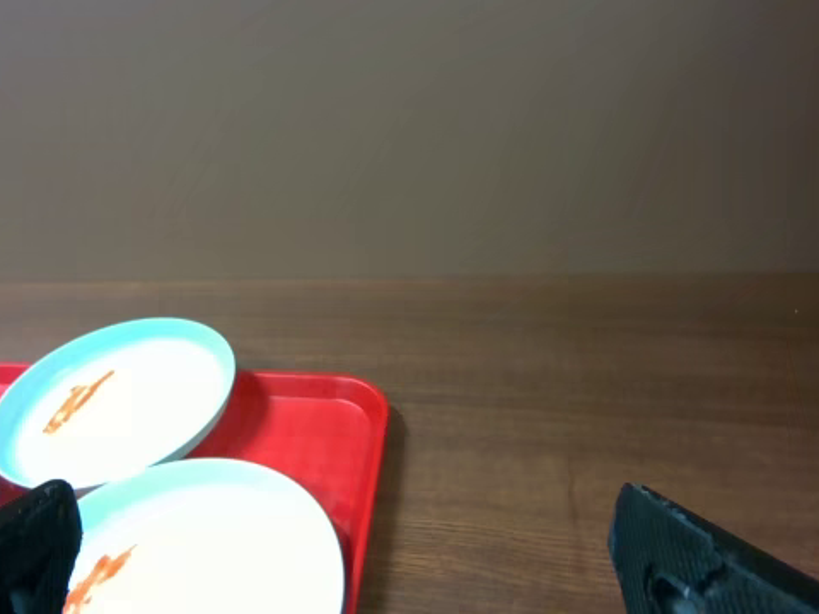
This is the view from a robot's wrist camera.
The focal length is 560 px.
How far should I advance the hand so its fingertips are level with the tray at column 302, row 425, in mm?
262 mm or so.
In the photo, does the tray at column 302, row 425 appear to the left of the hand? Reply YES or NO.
YES
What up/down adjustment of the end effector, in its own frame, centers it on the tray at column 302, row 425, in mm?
Move the gripper 179 mm down.
